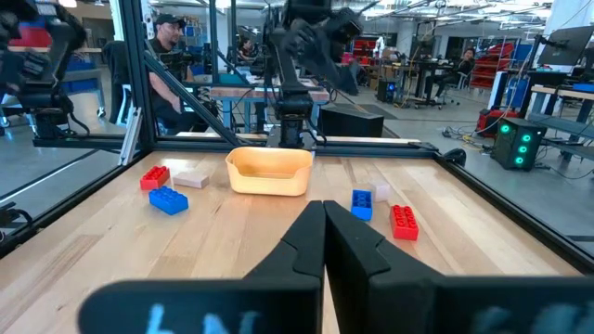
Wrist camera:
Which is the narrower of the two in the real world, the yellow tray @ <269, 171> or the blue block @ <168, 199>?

the blue block

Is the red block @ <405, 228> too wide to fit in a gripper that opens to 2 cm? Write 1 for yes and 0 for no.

1

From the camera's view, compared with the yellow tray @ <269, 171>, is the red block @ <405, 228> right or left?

right

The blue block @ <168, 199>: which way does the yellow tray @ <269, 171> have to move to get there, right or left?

left

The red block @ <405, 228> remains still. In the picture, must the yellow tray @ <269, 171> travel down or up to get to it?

down

